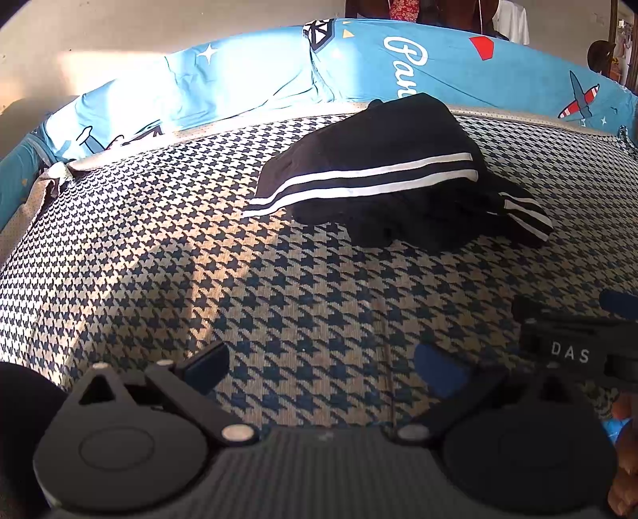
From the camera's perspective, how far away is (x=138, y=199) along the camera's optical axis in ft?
1.25

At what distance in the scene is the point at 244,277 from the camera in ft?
0.90

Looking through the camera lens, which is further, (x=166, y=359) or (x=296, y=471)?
(x=166, y=359)

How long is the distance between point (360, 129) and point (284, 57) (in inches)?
13.06

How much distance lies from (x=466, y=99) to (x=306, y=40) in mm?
326

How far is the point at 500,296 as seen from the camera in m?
0.23

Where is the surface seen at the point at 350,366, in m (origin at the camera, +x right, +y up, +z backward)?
(0.018, -0.067, -0.213)

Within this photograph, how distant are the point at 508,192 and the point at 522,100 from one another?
0.43m

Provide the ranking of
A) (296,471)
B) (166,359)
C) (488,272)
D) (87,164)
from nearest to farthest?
(296,471), (166,359), (488,272), (87,164)

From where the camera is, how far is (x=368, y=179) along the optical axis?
0.795ft

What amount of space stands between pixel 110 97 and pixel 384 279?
654 millimetres

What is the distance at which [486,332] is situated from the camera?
0.709ft

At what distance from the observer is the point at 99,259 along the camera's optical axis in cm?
31.4

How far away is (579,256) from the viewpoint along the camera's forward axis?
0.822 feet

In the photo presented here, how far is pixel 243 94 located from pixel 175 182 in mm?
217

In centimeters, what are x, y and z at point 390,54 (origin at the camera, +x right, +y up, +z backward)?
(11.9, 40.3, -42.4)

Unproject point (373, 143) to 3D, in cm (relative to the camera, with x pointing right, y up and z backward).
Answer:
(4.2, 11.5, -24.1)

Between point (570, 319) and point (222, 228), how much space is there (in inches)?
13.00

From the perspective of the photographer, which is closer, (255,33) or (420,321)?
(420,321)

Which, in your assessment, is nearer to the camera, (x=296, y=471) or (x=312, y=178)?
(x=296, y=471)

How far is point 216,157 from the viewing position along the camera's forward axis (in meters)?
0.41

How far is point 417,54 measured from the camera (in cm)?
42.0

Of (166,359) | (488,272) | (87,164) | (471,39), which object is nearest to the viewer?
(166,359)
